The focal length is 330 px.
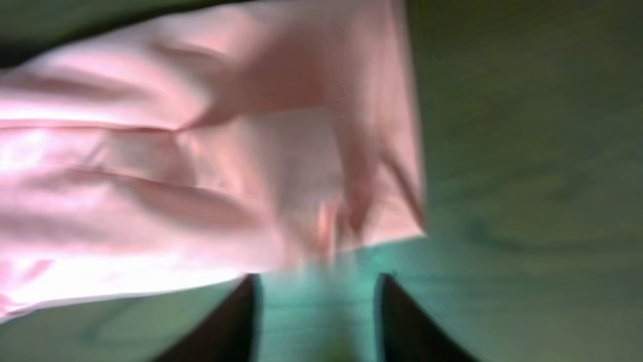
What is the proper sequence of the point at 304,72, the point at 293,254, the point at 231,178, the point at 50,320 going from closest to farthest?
1. the point at 304,72
2. the point at 231,178
3. the point at 293,254
4. the point at 50,320

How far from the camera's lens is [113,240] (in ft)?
0.687

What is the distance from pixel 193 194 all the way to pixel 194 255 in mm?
44

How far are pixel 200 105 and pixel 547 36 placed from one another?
0.600 ft

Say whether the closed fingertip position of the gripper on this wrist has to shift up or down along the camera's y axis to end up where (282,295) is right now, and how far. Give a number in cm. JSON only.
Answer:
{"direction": "down", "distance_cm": 4.9}

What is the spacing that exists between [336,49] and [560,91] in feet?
0.399

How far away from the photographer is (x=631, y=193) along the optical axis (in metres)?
0.196

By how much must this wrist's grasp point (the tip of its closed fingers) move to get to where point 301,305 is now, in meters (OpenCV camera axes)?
(-0.012, 0.057, 0.144)

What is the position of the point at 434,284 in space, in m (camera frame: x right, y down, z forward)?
(0.081, 0.073, 0.228)

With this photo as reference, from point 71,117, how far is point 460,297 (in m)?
0.274

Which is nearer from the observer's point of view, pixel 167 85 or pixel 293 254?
pixel 167 85

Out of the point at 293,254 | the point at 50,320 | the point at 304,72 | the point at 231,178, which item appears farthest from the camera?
the point at 50,320

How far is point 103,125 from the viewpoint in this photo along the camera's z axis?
0.185m

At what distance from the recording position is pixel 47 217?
0.680ft

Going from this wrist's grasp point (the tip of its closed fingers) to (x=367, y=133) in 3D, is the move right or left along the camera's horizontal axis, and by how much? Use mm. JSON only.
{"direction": "right", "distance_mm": 28}

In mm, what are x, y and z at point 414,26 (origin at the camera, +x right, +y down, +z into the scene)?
(48, -76, 161)

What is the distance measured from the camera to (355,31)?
0.163 metres

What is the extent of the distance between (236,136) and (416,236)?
0.129m

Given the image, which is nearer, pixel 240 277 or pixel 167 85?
pixel 167 85

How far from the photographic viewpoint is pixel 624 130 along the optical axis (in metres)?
0.180

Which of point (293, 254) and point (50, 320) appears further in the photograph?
point (50, 320)

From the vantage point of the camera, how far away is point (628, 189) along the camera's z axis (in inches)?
7.67

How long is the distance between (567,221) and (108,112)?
0.934 feet

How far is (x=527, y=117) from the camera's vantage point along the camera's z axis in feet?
0.585

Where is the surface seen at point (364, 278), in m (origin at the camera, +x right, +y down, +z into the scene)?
(0.032, 0.069, 0.227)

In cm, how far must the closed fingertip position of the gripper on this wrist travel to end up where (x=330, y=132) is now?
10.9

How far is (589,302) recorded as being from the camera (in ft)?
0.761
